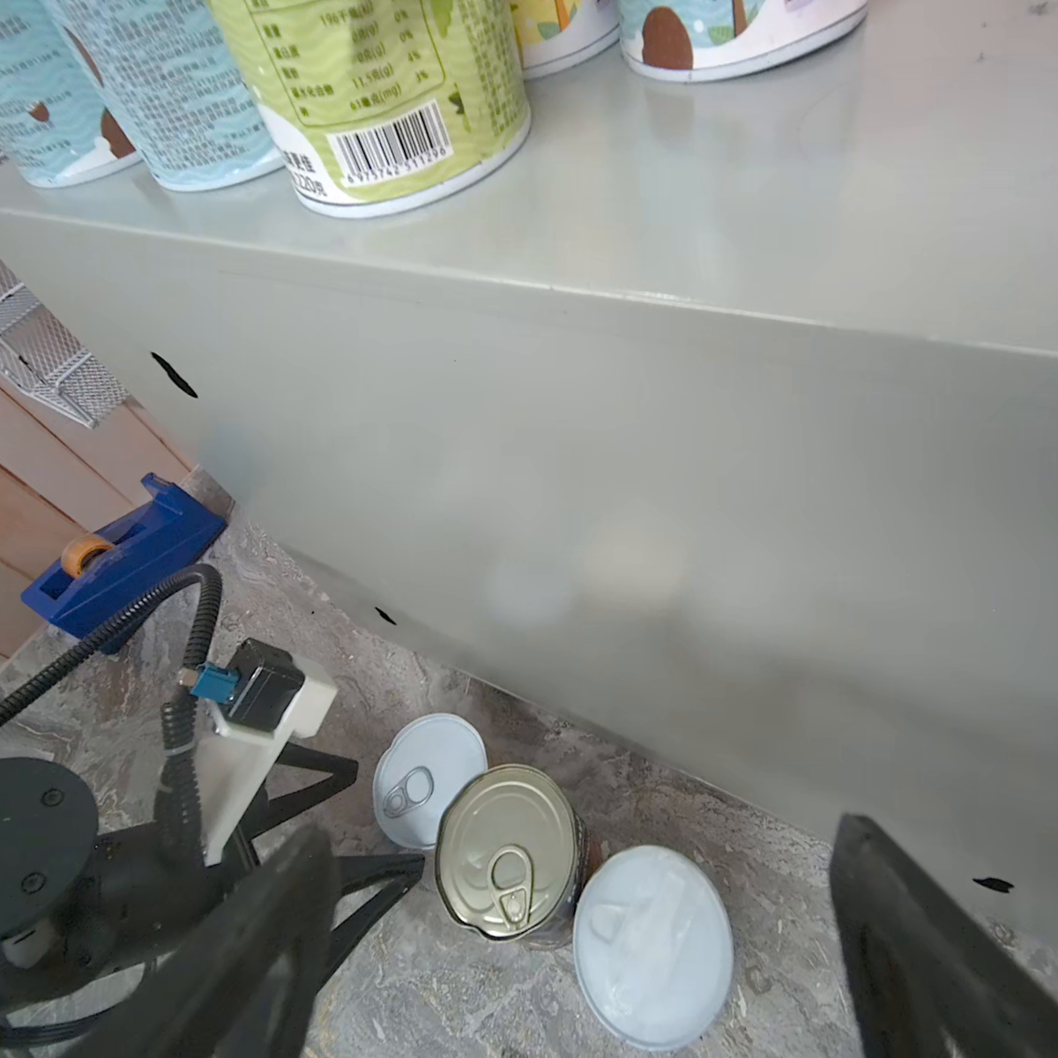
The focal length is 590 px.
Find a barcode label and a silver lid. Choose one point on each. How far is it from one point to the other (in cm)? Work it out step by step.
Barcode label: pixel (398, 148), depth ≈ 14.9 cm
Silver lid: pixel (510, 821), depth ≈ 29.9 cm
Gap in the image plane ≈ 23.1 cm
Depth gap = 29.9 − 14.9 = 15.0 cm
Distance = √(gap in the image plane² + depth gap²) = √(23.1² + 15.0²) = 27.5 cm
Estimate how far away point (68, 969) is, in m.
0.236
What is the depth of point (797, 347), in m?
0.110
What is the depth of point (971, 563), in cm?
13.2
